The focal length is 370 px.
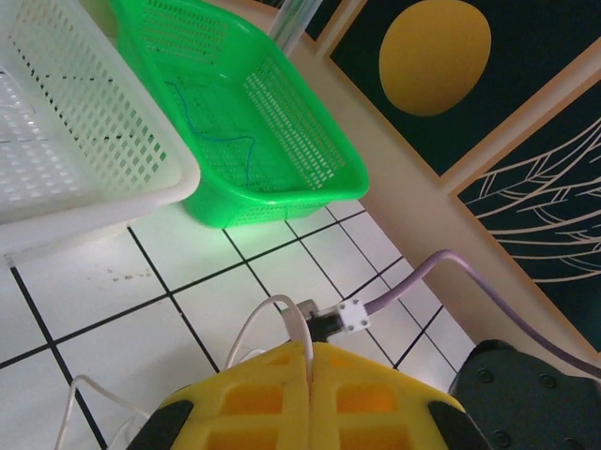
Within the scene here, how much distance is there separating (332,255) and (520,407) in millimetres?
362

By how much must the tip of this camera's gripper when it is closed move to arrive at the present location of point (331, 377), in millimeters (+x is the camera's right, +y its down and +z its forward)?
(5, -5, -21)

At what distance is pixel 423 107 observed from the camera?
619 mm

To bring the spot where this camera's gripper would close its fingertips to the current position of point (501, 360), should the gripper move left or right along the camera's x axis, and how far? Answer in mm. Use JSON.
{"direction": "right", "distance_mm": 95}

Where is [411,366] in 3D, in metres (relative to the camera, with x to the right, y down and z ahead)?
(0.144, 0.177, 0.470)

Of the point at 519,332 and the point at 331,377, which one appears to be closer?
the point at 331,377

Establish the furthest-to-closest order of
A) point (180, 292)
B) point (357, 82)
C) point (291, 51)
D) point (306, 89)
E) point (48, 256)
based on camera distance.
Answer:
point (291, 51) → point (357, 82) → point (306, 89) → point (180, 292) → point (48, 256)

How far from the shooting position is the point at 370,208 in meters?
0.718

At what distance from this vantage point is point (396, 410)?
64 millimetres

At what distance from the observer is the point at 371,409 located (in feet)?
0.238

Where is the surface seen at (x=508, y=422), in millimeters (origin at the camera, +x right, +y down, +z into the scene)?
(88, 82, 155)

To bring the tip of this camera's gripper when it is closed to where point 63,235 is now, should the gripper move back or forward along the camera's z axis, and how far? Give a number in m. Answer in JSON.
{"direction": "forward", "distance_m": 0.125}

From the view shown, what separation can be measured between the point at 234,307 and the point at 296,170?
26.3 cm

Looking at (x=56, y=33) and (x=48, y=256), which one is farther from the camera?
(x=56, y=33)

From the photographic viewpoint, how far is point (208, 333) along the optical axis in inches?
13.51

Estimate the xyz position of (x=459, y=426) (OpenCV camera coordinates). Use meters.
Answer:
(0.025, 0.031, 0.057)

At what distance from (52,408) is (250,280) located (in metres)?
0.206

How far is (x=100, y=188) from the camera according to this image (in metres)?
0.356

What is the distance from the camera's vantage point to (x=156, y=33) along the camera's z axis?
0.523 m

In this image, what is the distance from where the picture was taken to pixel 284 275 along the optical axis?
1.447ft

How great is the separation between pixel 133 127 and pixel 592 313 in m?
0.651

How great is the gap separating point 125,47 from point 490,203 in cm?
55.5

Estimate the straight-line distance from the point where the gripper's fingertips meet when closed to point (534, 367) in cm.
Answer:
13.8

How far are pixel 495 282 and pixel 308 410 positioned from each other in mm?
640

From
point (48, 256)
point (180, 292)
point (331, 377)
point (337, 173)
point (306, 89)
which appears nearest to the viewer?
point (331, 377)

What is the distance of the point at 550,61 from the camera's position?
50.3 cm
